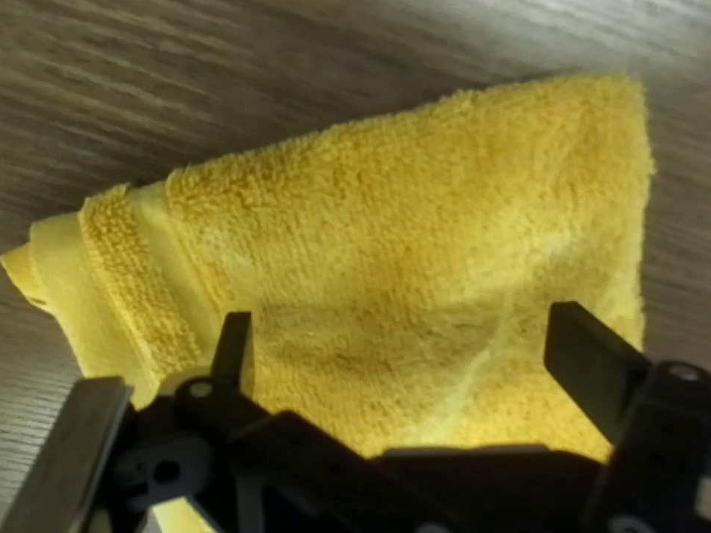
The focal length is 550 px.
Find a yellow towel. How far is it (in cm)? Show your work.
Position in the image: (397, 233)
Edges: (3, 259), (638, 265)
Apparent size = √((638 - 3)² + (265 - 259)²) = 635 px
Physical size ≈ 18.7 cm
Distance from the camera = focal length · physical size / apparent size = 550 · 18.7 / 635 = 16.2 cm
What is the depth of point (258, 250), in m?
0.15
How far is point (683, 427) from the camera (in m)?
0.09
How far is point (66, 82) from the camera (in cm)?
15.0
